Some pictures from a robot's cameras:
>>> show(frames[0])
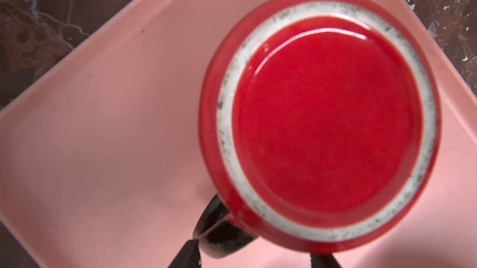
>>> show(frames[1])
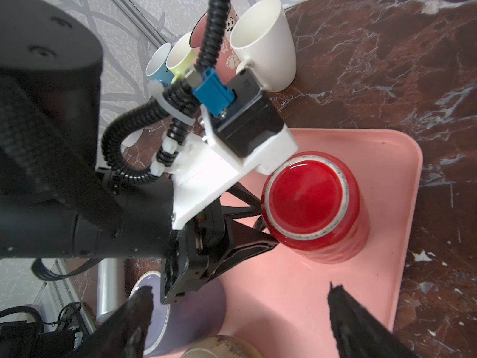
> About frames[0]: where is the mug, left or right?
right
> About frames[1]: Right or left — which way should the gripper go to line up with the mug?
right
